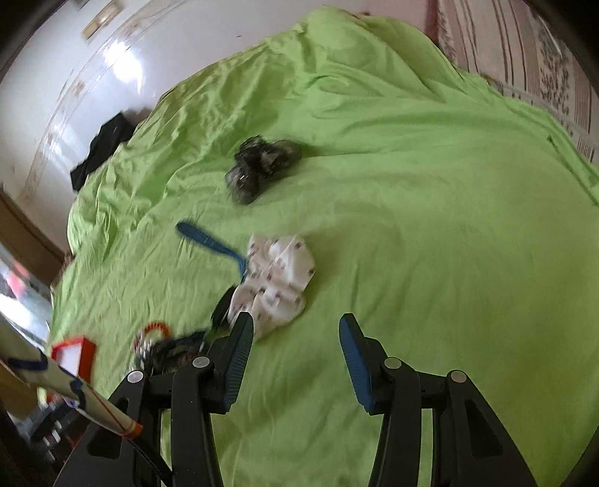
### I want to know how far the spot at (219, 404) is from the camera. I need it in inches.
around 2.4 in

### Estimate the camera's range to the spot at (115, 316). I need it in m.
around 0.281 m

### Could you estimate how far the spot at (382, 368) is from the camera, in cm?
around 7.2 cm

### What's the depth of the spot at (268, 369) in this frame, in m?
around 0.152 m

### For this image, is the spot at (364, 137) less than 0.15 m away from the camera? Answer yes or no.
no

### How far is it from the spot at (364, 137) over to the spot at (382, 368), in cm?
around 24.2 cm

